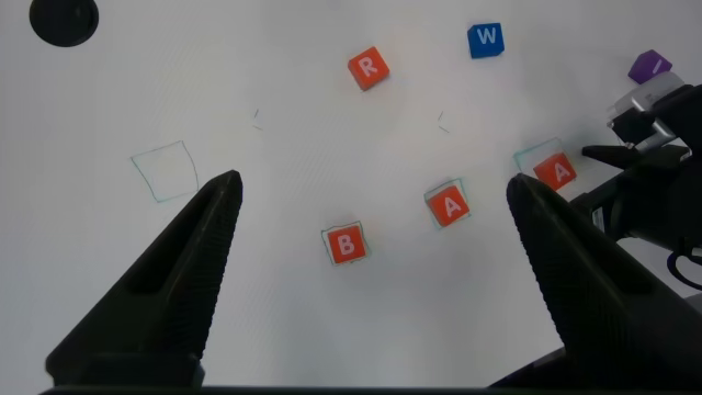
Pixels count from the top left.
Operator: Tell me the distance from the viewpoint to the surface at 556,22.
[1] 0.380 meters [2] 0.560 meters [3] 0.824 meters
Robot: 1
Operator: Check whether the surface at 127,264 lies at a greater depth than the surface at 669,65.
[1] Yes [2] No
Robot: 2
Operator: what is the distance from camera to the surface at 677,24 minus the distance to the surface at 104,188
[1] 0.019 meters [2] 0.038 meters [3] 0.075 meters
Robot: 3
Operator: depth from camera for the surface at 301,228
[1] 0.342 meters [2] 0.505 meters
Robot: 1
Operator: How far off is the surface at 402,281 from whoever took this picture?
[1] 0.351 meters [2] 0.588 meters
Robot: 1
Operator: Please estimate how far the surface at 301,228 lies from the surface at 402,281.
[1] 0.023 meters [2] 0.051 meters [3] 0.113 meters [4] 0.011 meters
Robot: 3
